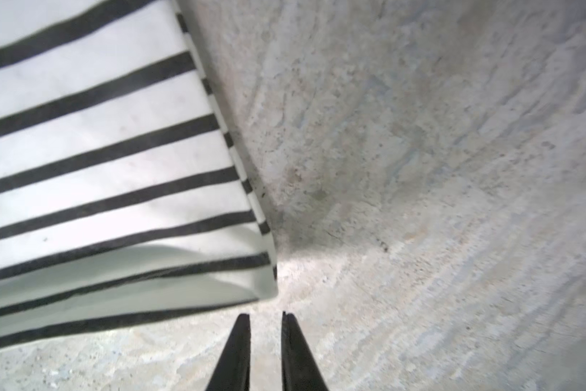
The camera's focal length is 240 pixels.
Give the two-axis move, ignoring depth, that centers the gripper on the striped cloth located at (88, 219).
71 mm left, 33 mm up.
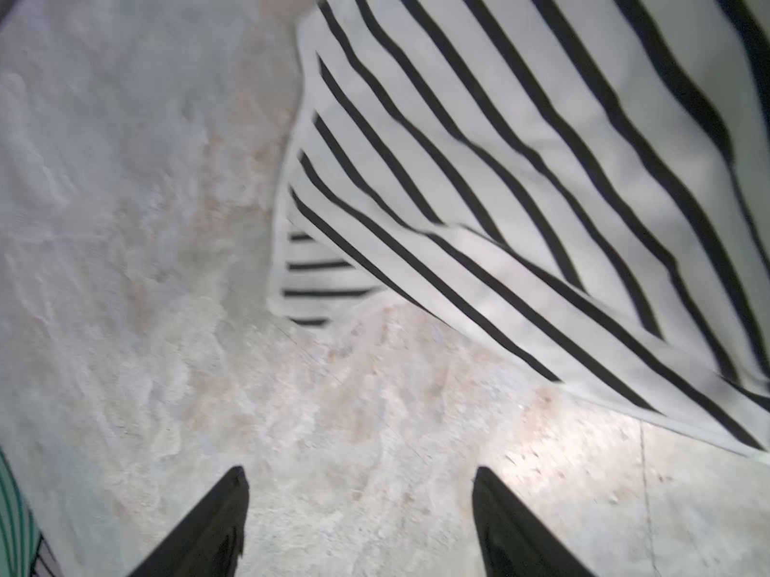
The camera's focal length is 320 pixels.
Give the two-axis move, ignoring depth, that centers the gripper on the fabric located at (544, 165).
97 mm right, 67 mm up.
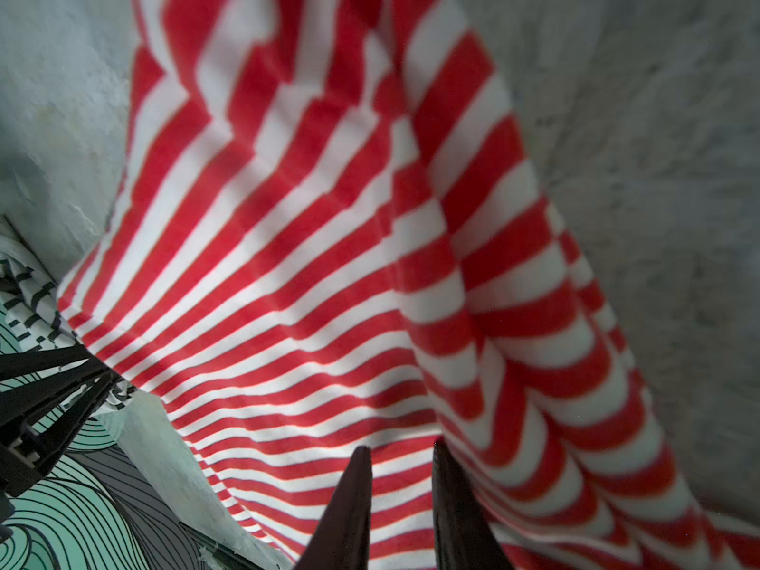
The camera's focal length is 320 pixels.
Give the two-axis move, ignoring depth, that centers the gripper on the striped cloth located at (262, 325).
42 mm left, 32 mm up.
